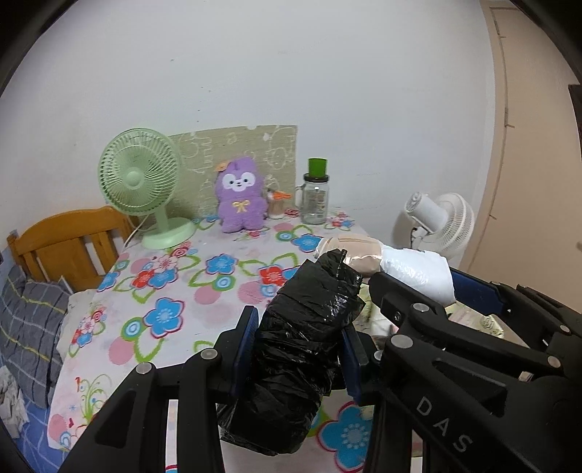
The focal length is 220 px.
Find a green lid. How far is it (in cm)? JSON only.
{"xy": [317, 167], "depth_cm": 57.3}
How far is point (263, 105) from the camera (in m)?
0.56
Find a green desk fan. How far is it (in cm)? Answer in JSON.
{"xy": [142, 186], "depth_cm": 40.1}
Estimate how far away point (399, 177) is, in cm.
78.1
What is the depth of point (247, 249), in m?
0.53
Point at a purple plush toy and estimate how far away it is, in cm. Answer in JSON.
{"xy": [240, 197], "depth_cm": 58.3}
